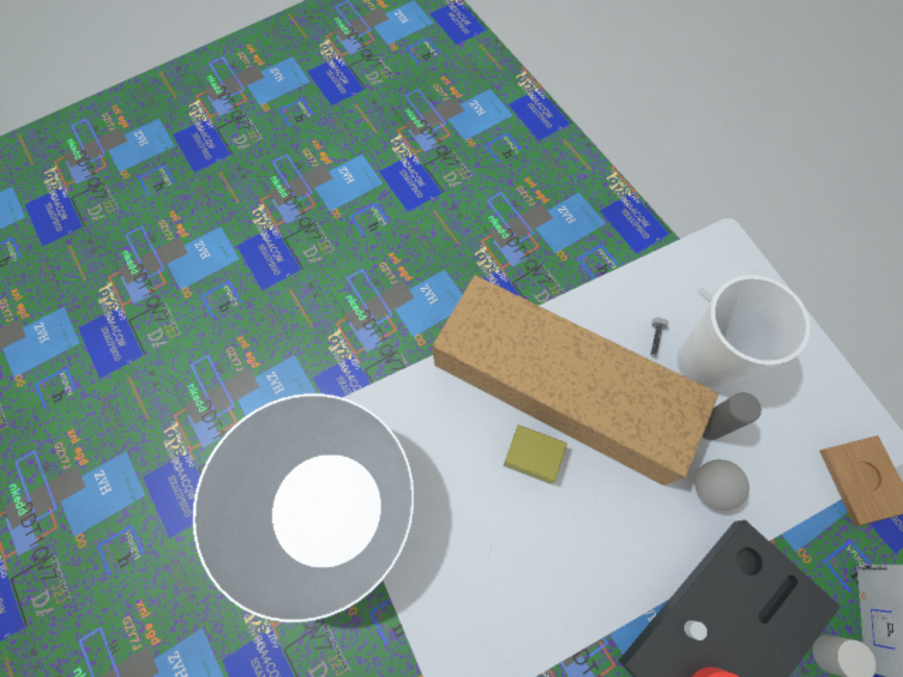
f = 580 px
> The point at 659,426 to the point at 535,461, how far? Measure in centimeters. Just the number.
10.0
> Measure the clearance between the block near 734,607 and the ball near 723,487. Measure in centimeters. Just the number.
1.0
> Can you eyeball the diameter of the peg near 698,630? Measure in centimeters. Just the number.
1.2
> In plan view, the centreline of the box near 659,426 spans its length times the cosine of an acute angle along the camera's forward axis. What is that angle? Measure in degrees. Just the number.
60
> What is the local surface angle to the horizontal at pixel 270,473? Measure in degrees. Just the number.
58
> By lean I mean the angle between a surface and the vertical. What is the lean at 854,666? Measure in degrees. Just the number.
90
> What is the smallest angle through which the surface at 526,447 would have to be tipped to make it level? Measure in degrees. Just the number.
0
